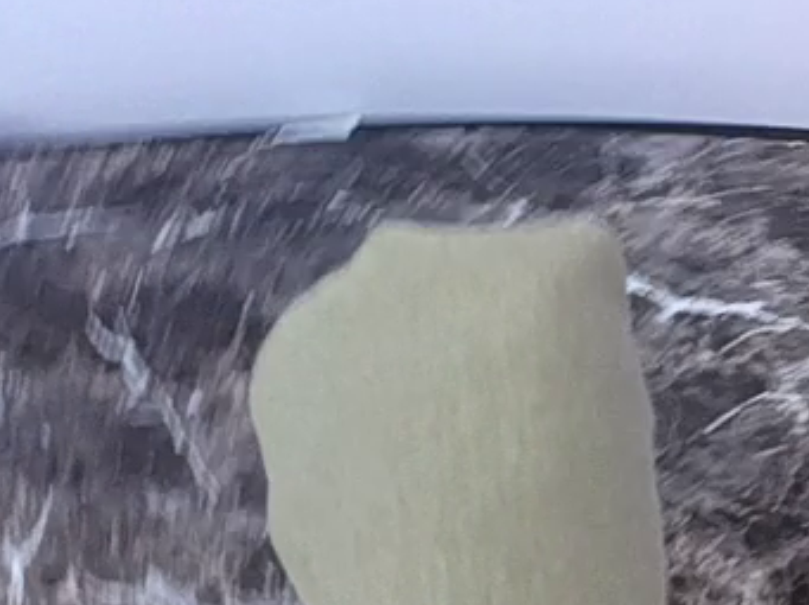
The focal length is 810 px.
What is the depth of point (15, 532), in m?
0.399
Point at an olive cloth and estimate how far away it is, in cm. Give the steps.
Pixel: (451, 402)
Edge pixels: (296, 582), (660, 550)
Size in pixels = √((660 − 296)² + (582 − 550)²) = 365 px
Real size ≈ 3.7 cm
Distance = focal length × real size / size in pixels = 810 × 3.7 / 365 = 8.2 cm
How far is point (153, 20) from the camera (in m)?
0.523
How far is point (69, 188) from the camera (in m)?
0.557
